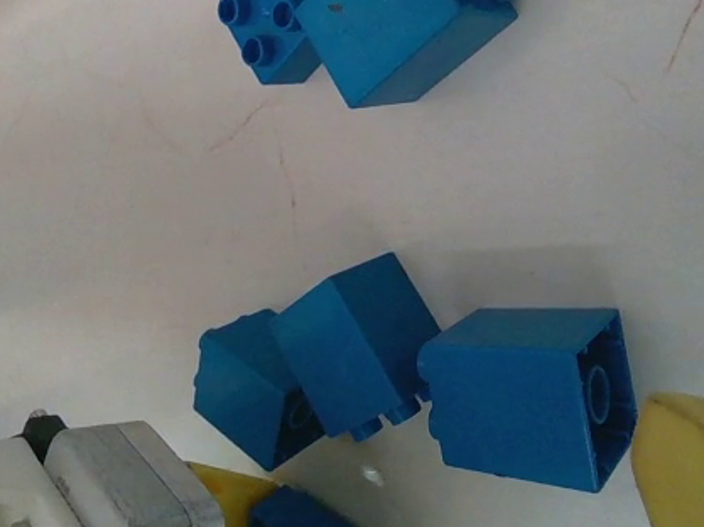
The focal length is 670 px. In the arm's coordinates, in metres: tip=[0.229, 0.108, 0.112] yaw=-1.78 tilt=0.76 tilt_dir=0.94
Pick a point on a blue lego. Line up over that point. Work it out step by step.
Blue lego: at (530, 382)
Spot straight below the gripper: (564, 263)
Gap right in the image ~ 0.005 m (measured parallel to the ground, though from here the point appears left of the landing spot)
Gap up in the image ~ -0.019 m
Image right, in the arm's axes = (cos(yaw), sin(yaw)) = (cos(-1.78), sin(-1.78)) = (-0.208, -0.978)
Image up, in the arm's axes = (-sin(yaw), cos(yaw)) = (0.978, -0.208)
Move = gap right * image right + gap up * image up = 0.005 * (-0.208, -0.978) + (-0.019) * (0.978, -0.208) = (-0.020, -0.001) m
Target = tip + move = (0.229, 0.108) + (-0.020, -0.001) = (0.209, 0.107) m
Length of the move = sqrt((-0.020)**2 + (-0.001)**2) = 0.02002 m
Already lined up (within 0.02 m)? 0.02002 >= 0.02, so no
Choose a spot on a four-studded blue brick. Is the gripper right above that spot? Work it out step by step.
Four-studded blue brick: at (257, 10)
Spot straight below the gripper: (564, 263)
Gap right in the image ~ -0.090 m
Gap up in the image ~ 0.066 m
Image right, in the arm's axes = (cos(yaw), sin(yaw)) = (cos(-1.78), sin(-1.78)) = (-0.208, -0.978)
Image up, in the arm's axes = (-sin(yaw), cos(yaw)) = (0.978, -0.208)
Move = gap right * image right + gap up * image up = -0.090 * (-0.208, -0.978) + 0.066 * (0.978, -0.208) = (0.083, 0.074) m
Target = tip + move = (0.229, 0.108) + (0.083, 0.074) = (0.312, 0.182) m
Length of the move = sqrt(0.083**2 + 0.074**2) = 0.111 m
Lined up (within 0.02 m)? 0.111 >= 0.02, so no
